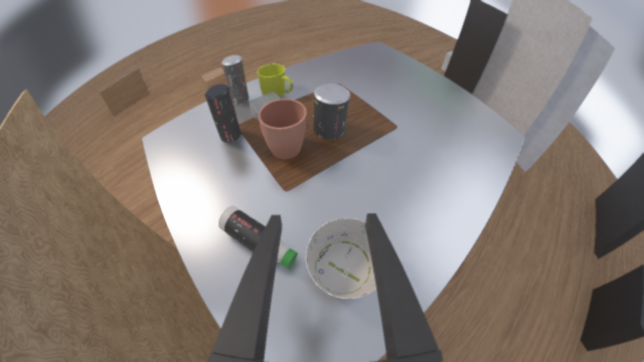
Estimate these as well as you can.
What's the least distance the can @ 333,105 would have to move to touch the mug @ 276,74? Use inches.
4.9 in
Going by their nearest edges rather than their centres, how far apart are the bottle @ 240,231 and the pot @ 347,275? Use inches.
0.9 in
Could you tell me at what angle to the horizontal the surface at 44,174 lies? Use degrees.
90°
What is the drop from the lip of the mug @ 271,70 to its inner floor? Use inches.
2.8 in
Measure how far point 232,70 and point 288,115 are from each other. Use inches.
7.9 in
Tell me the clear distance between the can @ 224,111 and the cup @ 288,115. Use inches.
2.8 in
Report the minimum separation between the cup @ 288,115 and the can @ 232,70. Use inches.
6.7 in
